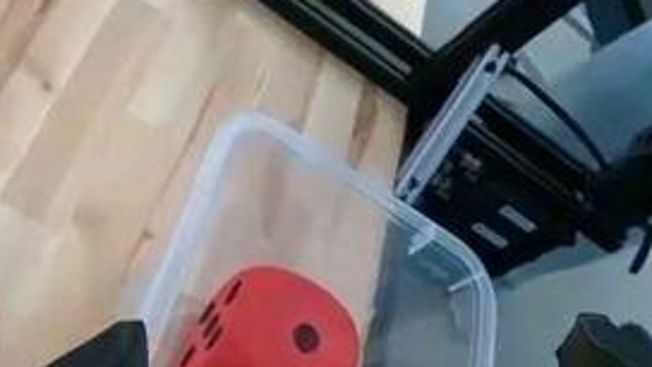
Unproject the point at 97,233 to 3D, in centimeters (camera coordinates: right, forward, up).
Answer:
(-14.3, 47.6, -3.1)

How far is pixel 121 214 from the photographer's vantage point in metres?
0.494

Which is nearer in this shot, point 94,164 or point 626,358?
point 626,358

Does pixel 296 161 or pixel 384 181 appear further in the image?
pixel 384 181

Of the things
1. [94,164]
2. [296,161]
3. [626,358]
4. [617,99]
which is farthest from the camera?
[617,99]

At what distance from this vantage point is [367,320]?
0.527 meters

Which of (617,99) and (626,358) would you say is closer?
(626,358)

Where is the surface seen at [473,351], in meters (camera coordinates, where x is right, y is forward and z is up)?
(0.081, 0.436, -0.094)

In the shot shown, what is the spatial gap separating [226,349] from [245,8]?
1.119 ft

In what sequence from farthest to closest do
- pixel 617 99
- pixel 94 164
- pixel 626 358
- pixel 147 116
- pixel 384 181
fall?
pixel 617 99
pixel 384 181
pixel 147 116
pixel 94 164
pixel 626 358

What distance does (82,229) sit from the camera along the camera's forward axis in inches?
18.59

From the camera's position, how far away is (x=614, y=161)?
819mm

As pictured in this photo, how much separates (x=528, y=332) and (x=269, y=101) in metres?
1.555

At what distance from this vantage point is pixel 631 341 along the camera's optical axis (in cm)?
9.6

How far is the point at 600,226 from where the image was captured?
82.1 centimetres

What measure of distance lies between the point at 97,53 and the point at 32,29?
0.046m

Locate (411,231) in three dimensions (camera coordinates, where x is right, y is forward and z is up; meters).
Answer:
(0.050, 0.466, -0.029)

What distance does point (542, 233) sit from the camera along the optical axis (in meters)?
0.819

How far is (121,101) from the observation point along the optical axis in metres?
0.537

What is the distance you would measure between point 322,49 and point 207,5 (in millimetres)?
117

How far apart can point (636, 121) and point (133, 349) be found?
2.684 feet

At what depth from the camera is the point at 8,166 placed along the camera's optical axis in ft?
1.510

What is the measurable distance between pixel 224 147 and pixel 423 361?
0.619 feet
